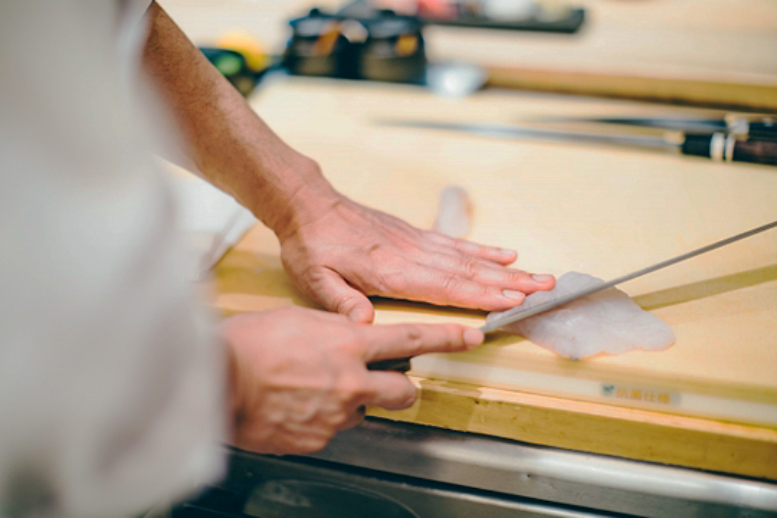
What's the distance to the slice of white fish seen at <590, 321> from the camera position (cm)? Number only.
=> 46.7
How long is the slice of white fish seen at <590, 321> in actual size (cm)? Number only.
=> 12.0
